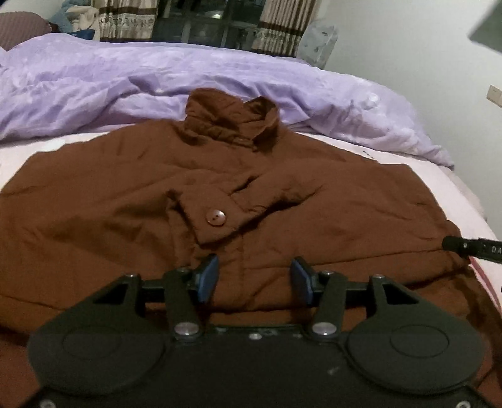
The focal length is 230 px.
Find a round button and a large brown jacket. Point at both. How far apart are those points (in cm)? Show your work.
Round button: pixel (215, 217), depth ≈ 16.0 cm
Large brown jacket: pixel (125, 195), depth ≈ 17.6 cm
Gap in the image plane ≈ 8.4 cm
Depth gap = 17.6 - 16.0 = 1.6 cm
Total distance = √(gap in the image plane² + depth gap²) = √(8.4² + 1.6²) = 8.6 cm
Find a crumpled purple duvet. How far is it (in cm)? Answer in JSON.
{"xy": [94, 88], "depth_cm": 28.0}
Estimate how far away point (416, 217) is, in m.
0.247
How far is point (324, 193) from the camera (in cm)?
21.3
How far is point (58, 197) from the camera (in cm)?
15.1
